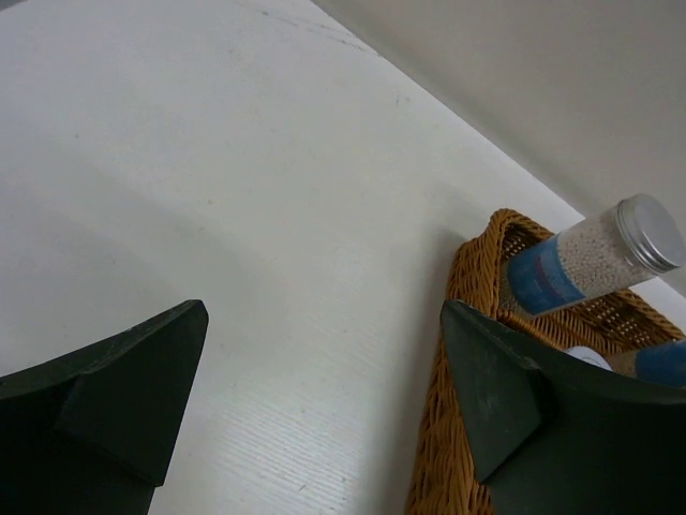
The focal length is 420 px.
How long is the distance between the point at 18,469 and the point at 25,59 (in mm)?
334

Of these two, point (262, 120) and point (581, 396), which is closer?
point (581, 396)

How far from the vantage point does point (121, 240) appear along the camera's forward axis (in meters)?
0.267

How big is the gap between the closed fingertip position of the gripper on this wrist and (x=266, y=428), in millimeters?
143

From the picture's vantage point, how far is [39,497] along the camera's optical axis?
0.071m

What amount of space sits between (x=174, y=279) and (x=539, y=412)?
9.57 inches

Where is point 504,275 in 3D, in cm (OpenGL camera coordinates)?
(15.1, -1.0, -37.1)

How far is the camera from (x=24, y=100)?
0.915 ft

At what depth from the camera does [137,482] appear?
0.332ft

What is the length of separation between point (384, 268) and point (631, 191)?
45.2cm

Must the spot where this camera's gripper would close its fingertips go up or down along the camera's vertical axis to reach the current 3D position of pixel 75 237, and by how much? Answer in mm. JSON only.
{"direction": "up", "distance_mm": 32}

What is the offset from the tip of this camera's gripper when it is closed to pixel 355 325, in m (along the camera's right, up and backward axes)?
(0.020, -0.031, -0.174)

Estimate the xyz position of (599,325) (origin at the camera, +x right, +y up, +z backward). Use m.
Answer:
(0.291, -0.068, -0.456)

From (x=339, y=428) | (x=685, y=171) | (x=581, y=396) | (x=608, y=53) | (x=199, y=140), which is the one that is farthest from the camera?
(x=685, y=171)

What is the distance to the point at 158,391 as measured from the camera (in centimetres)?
11.2

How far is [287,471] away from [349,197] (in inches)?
9.11

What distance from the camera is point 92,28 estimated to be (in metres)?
0.332

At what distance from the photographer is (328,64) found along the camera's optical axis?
463 mm

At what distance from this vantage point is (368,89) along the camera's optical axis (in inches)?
18.80

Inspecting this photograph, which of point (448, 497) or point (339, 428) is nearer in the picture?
point (448, 497)

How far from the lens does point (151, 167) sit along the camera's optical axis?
11.85 inches

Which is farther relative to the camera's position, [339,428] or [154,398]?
[339,428]

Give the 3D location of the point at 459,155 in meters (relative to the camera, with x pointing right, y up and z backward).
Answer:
(0.151, 0.132, -0.508)

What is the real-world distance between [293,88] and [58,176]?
23.4cm

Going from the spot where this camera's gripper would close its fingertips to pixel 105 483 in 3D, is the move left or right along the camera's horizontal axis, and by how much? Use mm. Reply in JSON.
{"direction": "left", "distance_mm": 44}

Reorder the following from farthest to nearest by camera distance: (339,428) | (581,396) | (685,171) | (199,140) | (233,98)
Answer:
(685,171) > (233,98) > (199,140) > (339,428) > (581,396)

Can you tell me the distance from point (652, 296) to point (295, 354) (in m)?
0.562
